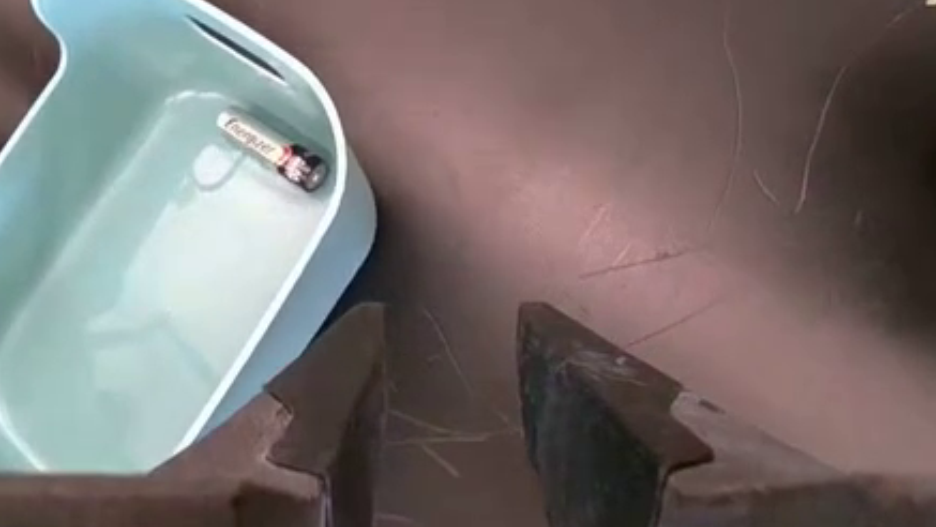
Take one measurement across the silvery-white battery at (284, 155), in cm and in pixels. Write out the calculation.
Physical size: about 5.1 cm
Endpoints: (221, 113), (323, 181)
Size in pixels = sqrt((323 - 221)^2 + (181 - 113)^2) = 123 px
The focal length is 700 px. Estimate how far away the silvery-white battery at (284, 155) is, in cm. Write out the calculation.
Depth = focal length * physical size / size in pixels = 700 * 5.1 / 123 = 29.0 cm
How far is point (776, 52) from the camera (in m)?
0.240
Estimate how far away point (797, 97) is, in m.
0.236
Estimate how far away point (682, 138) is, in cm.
24.4
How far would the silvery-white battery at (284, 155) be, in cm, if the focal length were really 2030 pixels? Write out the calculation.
Depth = focal length * physical size / size in pixels = 2030 * 5.1 / 123 = 84.2 cm
